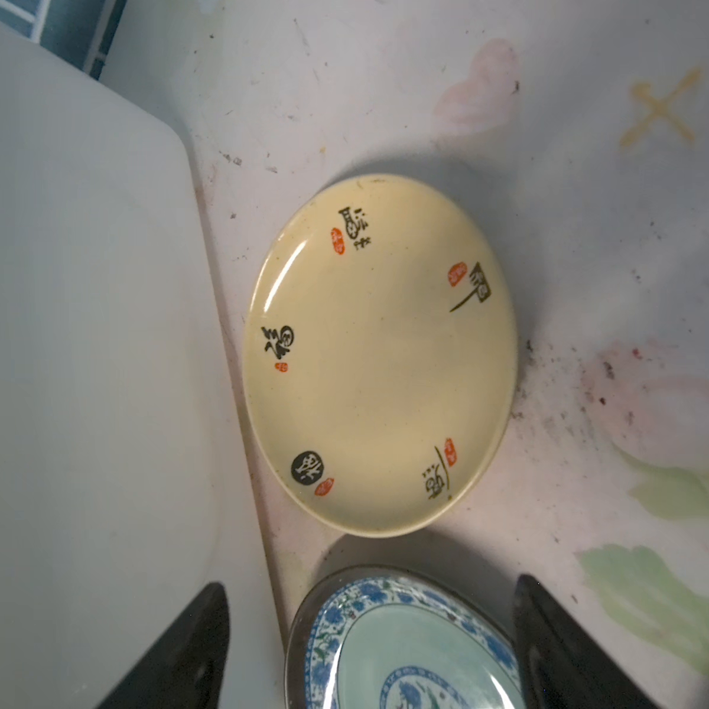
Q: Does the ray from the fingers go within 4 centimeters of the cream-yellow plate at (380, 331)? Yes or no?
A: yes
Q: In the direction the fingers point, how far is the patterned plate at (388, 646) ahead of the jaws?
A: Around 5.2 centimeters forward.
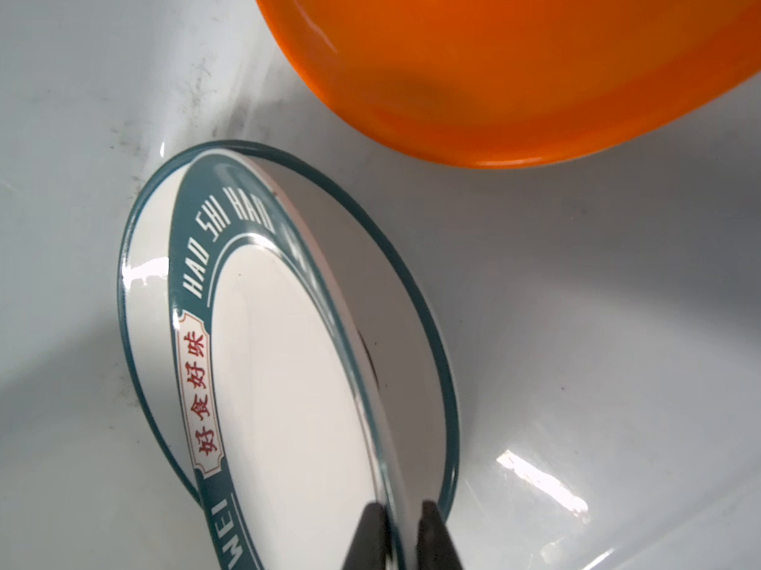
Q: In the direction the fingers point, how far is the orange plate at (505, 34) ahead of the jaws?
A: Around 3.8 centimeters forward.
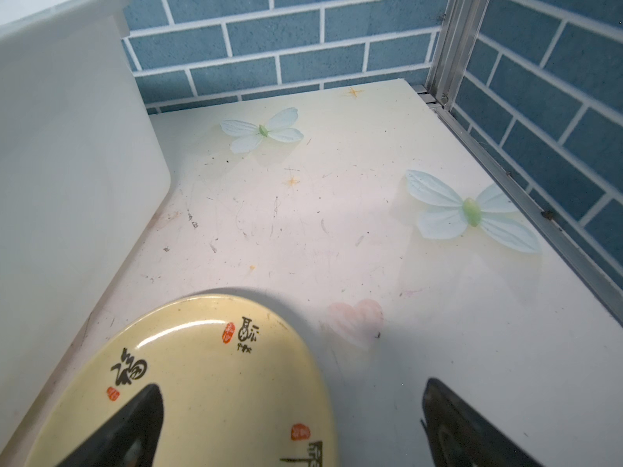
Q: In the direction the fingers point, how far is the cream-yellow plate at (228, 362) ahead of the jaws?
A: Around 5.5 centimeters forward.
